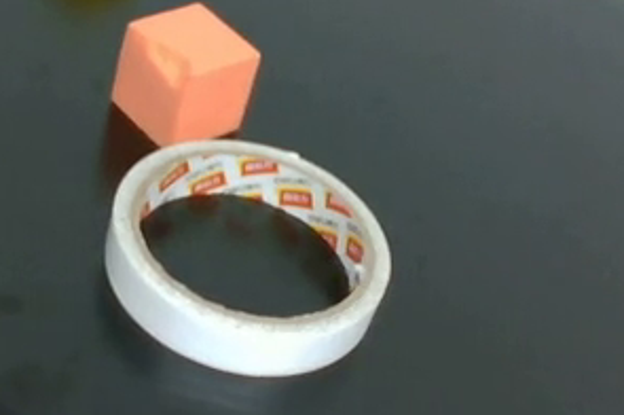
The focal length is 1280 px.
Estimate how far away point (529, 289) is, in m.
0.468
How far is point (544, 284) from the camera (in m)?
0.472
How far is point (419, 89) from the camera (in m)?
0.547
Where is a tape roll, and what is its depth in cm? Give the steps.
Position in the image: (223, 337)
Edge pixels: (109, 231), (385, 287)
Size in pixels = sqrt((385 - 109)^2 + (287 - 231)^2) = 282 px
Actual size: about 9.3 cm
Depth = focal length * actual size / size in pixels = 1280 * 9.3 / 282 = 42.2 cm
